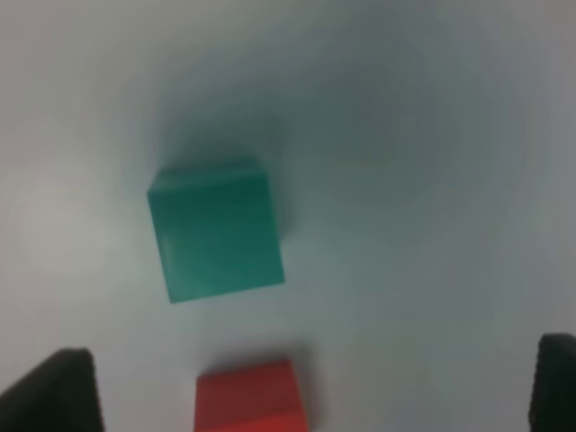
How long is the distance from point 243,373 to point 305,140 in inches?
3.89

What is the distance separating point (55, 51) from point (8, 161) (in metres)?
0.044

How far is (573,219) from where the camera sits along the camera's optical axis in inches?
10.48

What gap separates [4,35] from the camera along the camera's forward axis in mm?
222

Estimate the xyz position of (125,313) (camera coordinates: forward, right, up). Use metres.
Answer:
(0.244, -0.064, -0.039)

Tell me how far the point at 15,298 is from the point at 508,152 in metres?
0.205

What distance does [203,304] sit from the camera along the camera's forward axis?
248 millimetres

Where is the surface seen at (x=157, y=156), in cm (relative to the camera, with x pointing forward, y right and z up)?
(23.6, -5.0, 2.3)

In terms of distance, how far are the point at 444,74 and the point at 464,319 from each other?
10.5 cm

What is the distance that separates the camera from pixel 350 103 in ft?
0.800

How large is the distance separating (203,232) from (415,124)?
0.101m

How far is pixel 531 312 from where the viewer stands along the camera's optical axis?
10.65 inches

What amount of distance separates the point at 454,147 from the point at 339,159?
48 millimetres

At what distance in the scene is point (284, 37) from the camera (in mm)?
236

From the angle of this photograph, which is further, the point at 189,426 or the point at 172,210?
the point at 189,426

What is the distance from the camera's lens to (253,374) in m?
0.252

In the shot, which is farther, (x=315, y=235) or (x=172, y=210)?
(x=315, y=235)

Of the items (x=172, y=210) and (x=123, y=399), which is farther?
(x=123, y=399)

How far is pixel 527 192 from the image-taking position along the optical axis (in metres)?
0.261

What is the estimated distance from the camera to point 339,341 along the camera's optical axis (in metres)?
0.260

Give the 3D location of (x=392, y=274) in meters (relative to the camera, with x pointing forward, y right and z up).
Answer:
(0.258, 0.044, -0.025)
